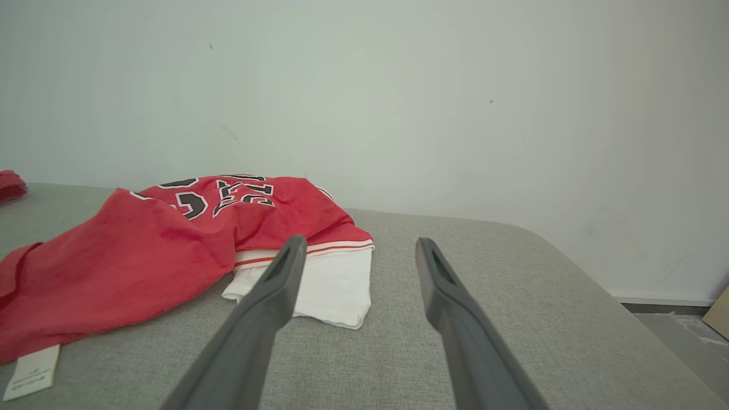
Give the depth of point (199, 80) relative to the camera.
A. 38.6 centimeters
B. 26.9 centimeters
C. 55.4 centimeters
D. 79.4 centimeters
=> C
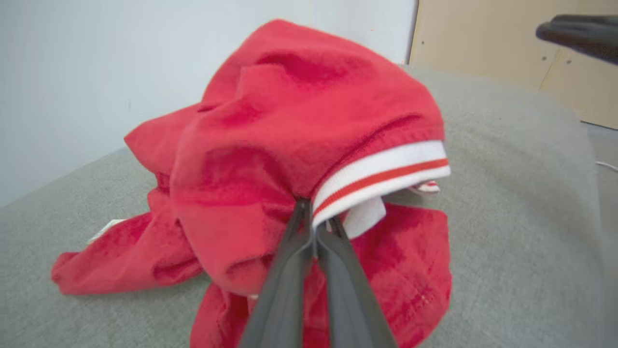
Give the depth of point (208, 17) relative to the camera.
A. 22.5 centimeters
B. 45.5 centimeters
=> B
